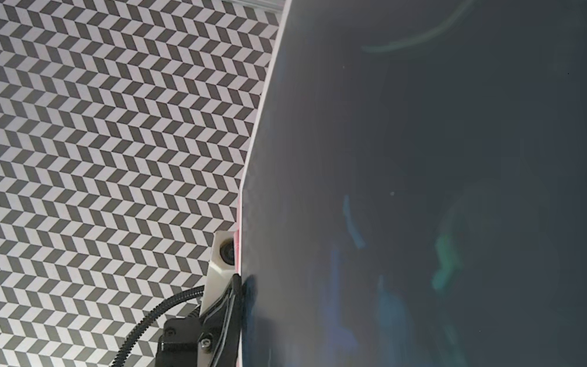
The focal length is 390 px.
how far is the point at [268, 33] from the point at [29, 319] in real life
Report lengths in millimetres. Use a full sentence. Going straight from the point at [29, 319] to the point at [268, 33] covers 643 millimetres.
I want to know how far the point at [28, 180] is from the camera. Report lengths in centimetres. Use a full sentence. The distance from the camera to the point at [28, 180] is 67.9 centimetres.
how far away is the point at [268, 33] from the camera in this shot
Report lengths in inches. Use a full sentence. The point at [268, 33] appears at a camera distance of 29.8 inches.
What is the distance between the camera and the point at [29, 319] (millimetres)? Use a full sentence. The point at [29, 319] lies at roughly 662 millimetres from the camera.
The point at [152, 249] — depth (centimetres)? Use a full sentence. The point at [152, 249] lies at roughly 70.5 centimetres from the camera.
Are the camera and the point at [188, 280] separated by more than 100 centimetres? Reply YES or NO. NO
